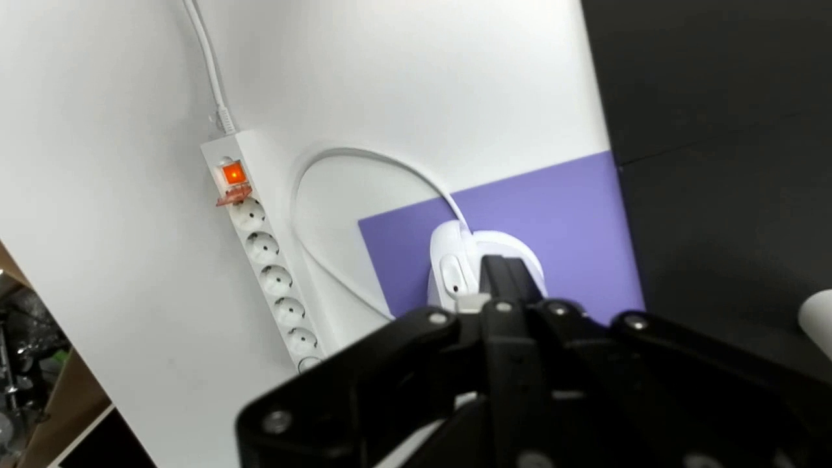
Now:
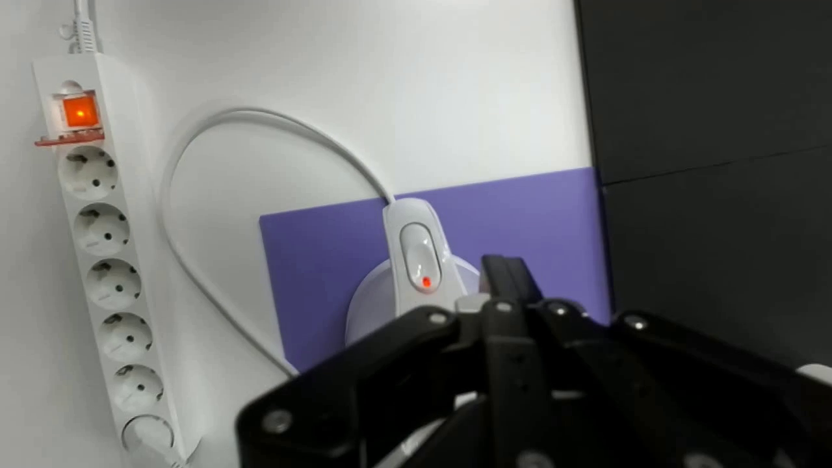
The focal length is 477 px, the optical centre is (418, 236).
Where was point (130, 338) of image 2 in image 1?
[291, 309]
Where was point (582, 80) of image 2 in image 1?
[594, 80]
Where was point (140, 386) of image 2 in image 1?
[303, 338]
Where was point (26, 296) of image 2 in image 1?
[224, 285]
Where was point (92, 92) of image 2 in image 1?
[239, 161]
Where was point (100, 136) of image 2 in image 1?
[248, 188]
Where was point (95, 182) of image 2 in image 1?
[251, 214]
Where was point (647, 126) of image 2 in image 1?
[656, 111]
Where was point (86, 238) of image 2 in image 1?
[253, 252]
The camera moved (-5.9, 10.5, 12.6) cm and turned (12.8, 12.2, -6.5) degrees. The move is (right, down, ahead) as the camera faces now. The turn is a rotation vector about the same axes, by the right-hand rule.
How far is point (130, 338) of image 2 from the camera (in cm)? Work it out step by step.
Match in image 1: (291, 309)
Lens distortion: small
Corrected for the turn = (291, 309) rotated by (-12.8, -12.2, 6.5) degrees = (146, 412)
Disparity in y = 412 − 338 = 74 px
Pixels from centre = 412 − 236 = 176 px
Depth = (focal length × move down − pixels from centre × move ahead) / disparity = (477 × 10.5 − 176 × 12.6) / 74 = (5008.5 − 2217.6) / 74 = 2790.9 / 74 = 37.7 cm
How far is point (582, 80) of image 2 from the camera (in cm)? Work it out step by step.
Match in image 1: (594, 80)
Lens distortion: small
Corrected for the turn = (594, 80) rotated by (-12.8, -12.2, 6.5) degrees = (490, 210)
Disparity in y = 210 − 80 = 130 px
Pixels from centre = 210 − 236 = -26 px
Depth = (focal length × move down − pixels from centre × move ahead) / disparity = (477 × 10.5 − (-26) × 12.6) / 130 = (5008.5 − (-327.6)) / 130 = 5336.1 / 130 = 41.0 cm
